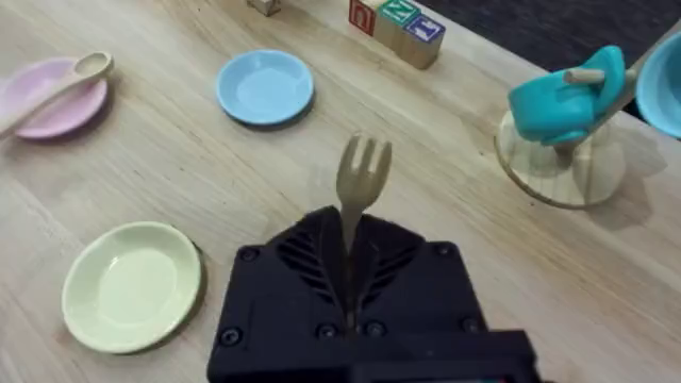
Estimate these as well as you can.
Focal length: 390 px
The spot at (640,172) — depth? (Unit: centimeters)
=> 31.3 cm
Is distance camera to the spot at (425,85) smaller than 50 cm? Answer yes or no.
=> Yes
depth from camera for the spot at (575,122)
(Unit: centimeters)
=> 23.7 cm
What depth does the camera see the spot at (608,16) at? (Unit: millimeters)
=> 1737 mm
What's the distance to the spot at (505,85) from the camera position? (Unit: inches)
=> 13.7 in
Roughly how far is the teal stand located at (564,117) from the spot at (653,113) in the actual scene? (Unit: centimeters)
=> 4.3 cm
